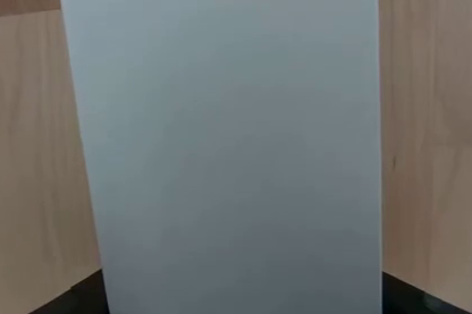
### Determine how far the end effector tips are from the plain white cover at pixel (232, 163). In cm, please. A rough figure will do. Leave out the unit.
5

